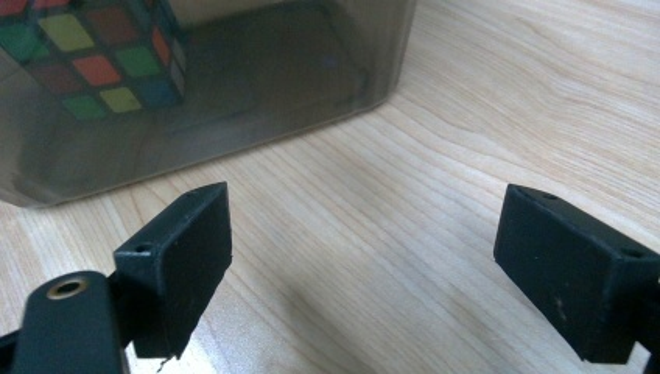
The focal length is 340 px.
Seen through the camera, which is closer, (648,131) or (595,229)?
(595,229)

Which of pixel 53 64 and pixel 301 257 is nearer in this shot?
pixel 53 64

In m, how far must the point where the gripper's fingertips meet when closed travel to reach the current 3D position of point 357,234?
0.025

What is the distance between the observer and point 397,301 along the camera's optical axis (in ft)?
0.390

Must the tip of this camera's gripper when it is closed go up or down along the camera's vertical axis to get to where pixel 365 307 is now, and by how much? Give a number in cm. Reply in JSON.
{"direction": "down", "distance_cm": 3.6}

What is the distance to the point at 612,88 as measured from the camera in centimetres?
16.6

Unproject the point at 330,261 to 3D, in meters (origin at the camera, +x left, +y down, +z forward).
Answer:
(-0.001, 0.028, 0.129)

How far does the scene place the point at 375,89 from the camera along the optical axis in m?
0.158

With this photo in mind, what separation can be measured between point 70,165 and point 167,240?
0.101 m

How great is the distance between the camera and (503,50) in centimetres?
18.8

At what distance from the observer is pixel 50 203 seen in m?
0.147

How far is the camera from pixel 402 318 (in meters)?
0.116

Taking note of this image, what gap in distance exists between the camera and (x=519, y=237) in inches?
3.34

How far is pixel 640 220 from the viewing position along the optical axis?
12.8cm

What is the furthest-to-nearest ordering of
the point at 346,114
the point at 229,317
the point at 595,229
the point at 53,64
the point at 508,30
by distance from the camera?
1. the point at 508,30
2. the point at 346,114
3. the point at 229,317
4. the point at 53,64
5. the point at 595,229

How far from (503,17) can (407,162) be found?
128mm

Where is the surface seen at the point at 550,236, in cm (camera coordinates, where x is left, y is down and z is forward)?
(-4.9, 1.1, 7.5)

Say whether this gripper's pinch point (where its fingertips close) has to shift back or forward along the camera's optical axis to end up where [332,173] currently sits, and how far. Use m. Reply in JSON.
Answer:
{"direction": "forward", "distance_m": 0.039}

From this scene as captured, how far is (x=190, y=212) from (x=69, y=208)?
4.73 inches

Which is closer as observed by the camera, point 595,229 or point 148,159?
point 595,229

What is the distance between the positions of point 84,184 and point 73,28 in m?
0.075

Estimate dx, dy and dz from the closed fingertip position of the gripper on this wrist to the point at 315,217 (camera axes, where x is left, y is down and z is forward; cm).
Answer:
(1.5, 0.6, 2.8)

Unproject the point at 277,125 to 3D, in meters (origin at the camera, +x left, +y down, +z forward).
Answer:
(0.023, -0.028, 0.154)

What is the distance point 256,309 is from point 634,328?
0.338ft

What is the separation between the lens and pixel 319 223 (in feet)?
0.453

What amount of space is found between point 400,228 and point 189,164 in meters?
0.099

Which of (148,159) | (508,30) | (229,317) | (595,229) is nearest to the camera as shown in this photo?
(595,229)
